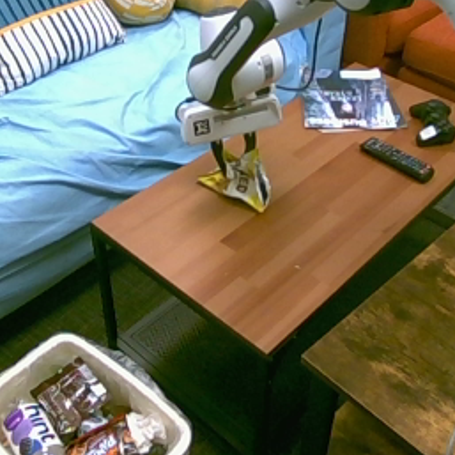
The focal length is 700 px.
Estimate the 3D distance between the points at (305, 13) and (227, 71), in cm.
16.4
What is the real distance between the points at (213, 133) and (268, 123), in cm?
11.2
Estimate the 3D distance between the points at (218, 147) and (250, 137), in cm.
6.7
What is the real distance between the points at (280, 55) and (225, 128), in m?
0.213
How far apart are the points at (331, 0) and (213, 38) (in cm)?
29.0
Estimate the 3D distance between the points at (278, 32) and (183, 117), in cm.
34.4
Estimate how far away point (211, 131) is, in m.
1.346
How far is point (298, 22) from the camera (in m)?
1.036
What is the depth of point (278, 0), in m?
1.017
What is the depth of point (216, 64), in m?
1.123
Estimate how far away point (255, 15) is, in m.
1.031
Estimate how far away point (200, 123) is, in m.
1.333
